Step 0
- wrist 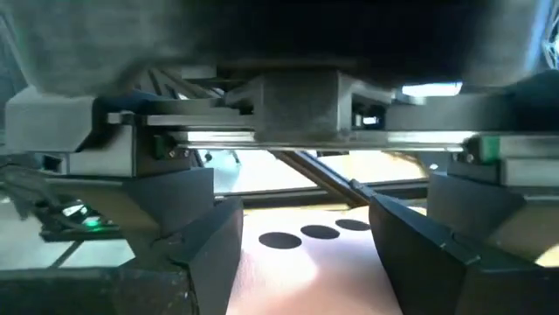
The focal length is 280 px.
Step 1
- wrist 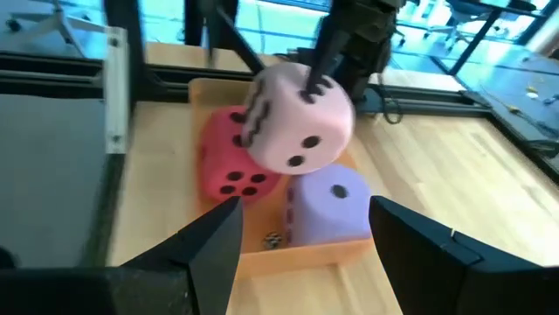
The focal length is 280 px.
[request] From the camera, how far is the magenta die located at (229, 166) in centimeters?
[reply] 26.8 cm.
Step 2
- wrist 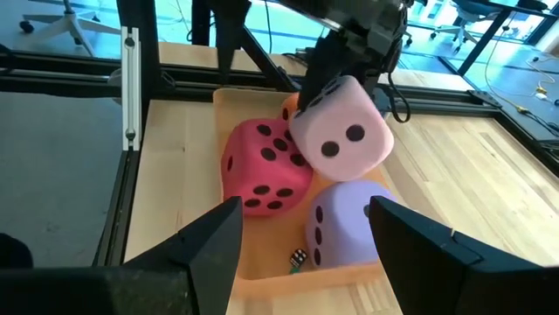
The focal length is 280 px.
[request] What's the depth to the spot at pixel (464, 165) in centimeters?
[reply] 48.8 cm.
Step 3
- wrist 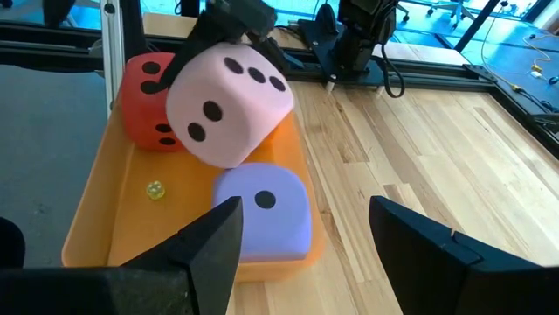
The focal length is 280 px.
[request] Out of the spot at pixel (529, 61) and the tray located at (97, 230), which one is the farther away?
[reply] The spot at pixel (529, 61).
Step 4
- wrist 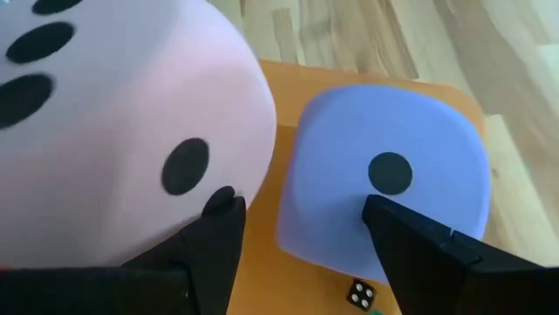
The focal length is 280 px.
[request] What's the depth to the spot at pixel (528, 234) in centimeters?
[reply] 14.1 cm.
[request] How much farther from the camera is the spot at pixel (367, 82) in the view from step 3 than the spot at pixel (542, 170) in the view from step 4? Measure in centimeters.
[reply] 34.8 cm.
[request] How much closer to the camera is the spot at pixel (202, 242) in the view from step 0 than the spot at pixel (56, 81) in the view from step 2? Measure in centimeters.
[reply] 30.5 cm.
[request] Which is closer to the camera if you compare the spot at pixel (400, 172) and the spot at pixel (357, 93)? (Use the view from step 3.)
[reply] The spot at pixel (400, 172).
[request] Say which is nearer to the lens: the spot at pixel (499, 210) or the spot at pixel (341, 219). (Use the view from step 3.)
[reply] The spot at pixel (341, 219).
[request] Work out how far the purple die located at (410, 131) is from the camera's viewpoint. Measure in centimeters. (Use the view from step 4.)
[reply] 10.8 cm.
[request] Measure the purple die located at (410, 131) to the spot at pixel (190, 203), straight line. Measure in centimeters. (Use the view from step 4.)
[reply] 8.4 cm.
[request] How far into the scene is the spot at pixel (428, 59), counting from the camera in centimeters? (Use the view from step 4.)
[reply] 16.6 cm.
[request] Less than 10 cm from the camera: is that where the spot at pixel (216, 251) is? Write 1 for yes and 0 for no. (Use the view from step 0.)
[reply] 1
